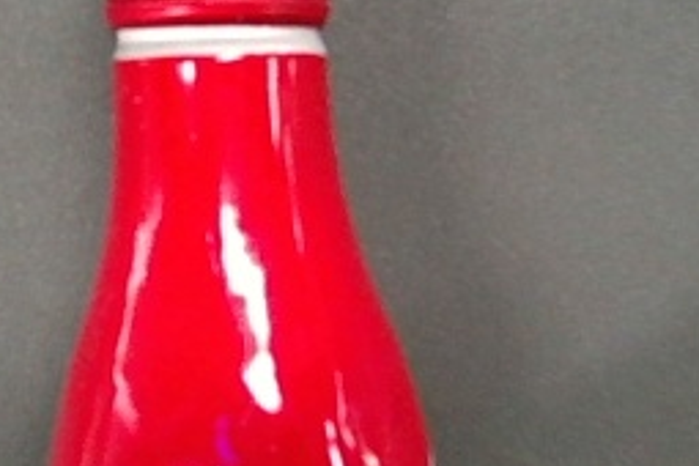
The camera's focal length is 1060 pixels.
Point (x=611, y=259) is zero millimetres above the work surface.
